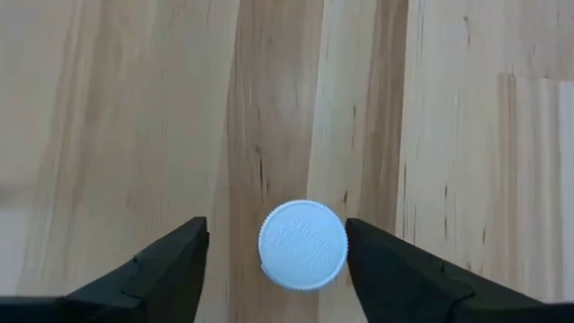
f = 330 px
How far should the hand move laterally to line up with the white cap? Roughly is fine.
I'd say 5 mm to the right.
What is the distance between the camera and the white cap? Roughly is fine.
It's 94 mm away.
